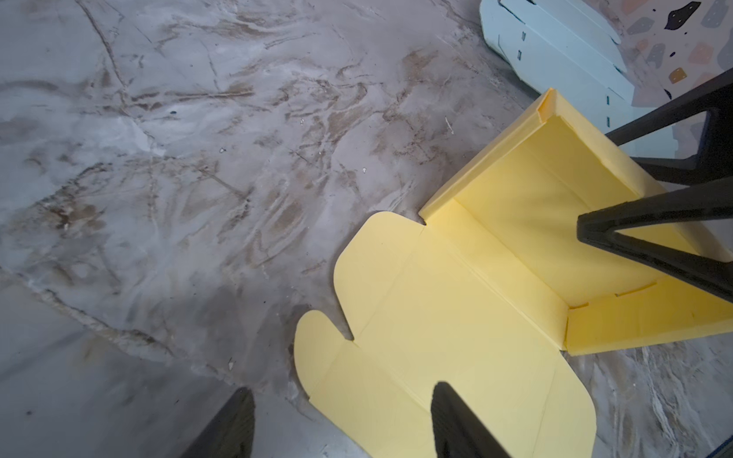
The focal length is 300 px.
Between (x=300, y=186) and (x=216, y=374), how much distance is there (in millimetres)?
119

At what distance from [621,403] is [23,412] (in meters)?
0.381

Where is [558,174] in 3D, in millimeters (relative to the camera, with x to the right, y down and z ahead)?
(116, -31, 193)

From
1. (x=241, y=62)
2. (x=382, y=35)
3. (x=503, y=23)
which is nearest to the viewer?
(x=241, y=62)

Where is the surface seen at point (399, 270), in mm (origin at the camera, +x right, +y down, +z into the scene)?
(22, 28, 212)

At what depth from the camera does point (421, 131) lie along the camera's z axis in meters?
0.275

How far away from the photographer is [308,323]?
176 mm

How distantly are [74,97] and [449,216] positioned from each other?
0.262 meters

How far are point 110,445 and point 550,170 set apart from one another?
0.881 feet

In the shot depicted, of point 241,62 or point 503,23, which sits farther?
point 503,23

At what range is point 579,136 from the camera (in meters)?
0.172

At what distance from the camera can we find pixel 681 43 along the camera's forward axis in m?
0.576

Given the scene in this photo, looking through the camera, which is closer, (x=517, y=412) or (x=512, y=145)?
(x=512, y=145)

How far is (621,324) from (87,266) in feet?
1.086

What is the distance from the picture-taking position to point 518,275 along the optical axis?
9.83 inches

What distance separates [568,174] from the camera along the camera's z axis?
190mm

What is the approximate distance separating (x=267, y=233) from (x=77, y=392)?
114 millimetres

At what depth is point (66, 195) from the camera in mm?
148

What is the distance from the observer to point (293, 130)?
0.221 m

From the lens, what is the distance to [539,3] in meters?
0.455

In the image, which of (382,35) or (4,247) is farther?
(382,35)

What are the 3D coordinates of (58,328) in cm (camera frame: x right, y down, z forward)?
(-14.7, 4.4, 12.9)

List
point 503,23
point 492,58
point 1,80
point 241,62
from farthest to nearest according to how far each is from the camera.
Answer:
point 503,23 > point 492,58 > point 241,62 > point 1,80
